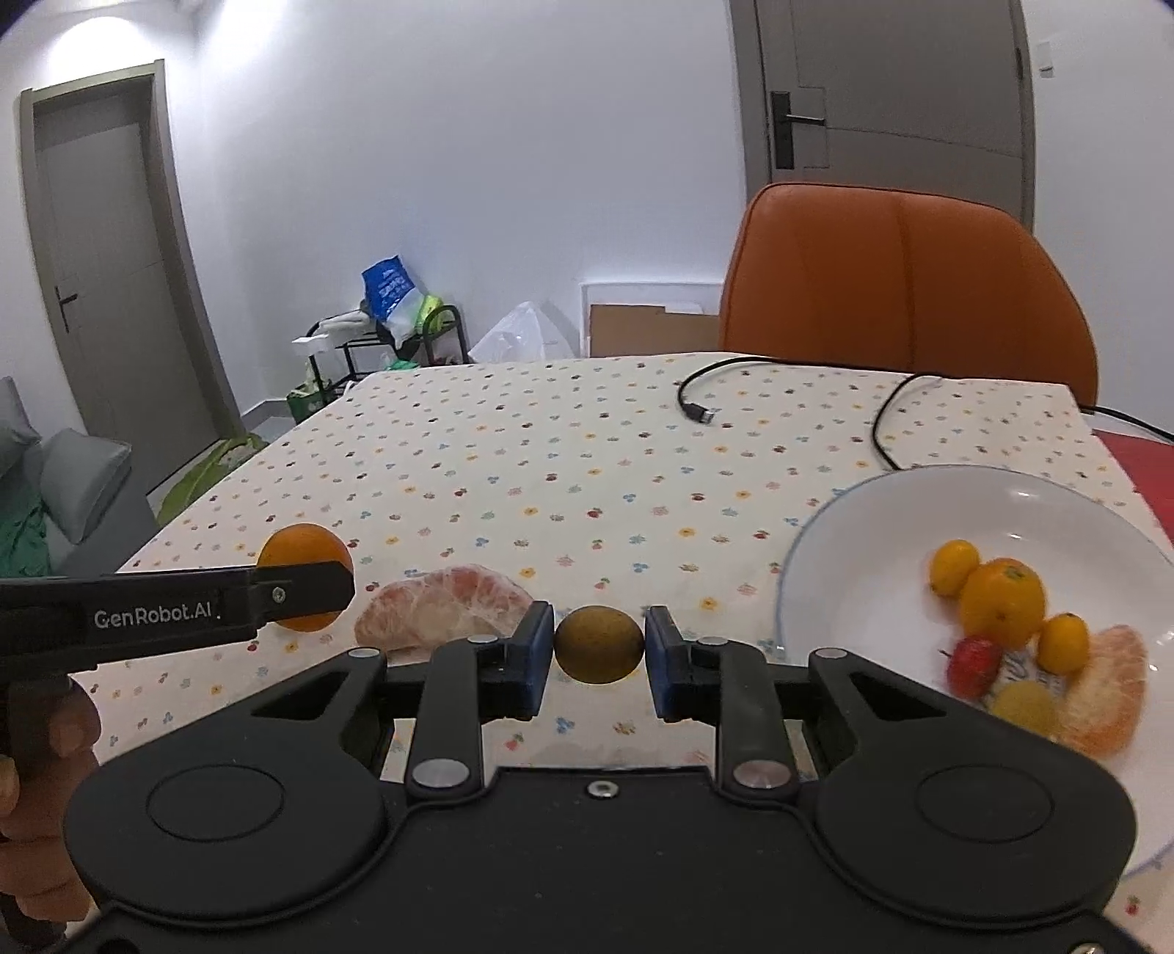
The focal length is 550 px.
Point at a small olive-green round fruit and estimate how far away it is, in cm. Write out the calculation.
Pixel: (599, 644)
Opposite edges: (599, 606), (599, 684)
Size in the image = 684 - 606 = 78 px
True size: about 1.8 cm
Distance from the camera = focal length * true size / size in the image = 550 * 1.8 / 78 = 12.7 cm
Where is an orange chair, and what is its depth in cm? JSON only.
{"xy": [906, 293], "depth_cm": 50.5}
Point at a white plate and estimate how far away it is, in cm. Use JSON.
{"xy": [866, 529], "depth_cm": 21.2}
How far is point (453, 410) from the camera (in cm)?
43.0
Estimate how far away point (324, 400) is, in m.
1.954
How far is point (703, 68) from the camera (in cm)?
116.8
